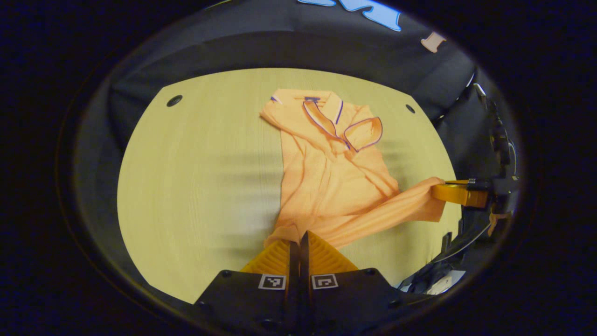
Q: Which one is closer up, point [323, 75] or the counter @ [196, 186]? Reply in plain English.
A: Looking at point [323, 75] and the counter @ [196, 186], what sits nearer the lens is the counter @ [196, 186].
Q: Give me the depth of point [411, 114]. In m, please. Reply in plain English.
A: From the lens, point [411, 114] is about 0.437 meters away.
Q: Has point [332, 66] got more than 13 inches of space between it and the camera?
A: yep
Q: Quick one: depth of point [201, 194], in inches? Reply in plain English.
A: Point [201, 194] sits 9.3 inches from the camera.
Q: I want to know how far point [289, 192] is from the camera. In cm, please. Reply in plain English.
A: Looking through the camera, point [289, 192] is about 25.7 centimeters away.
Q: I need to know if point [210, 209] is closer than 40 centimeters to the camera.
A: yep
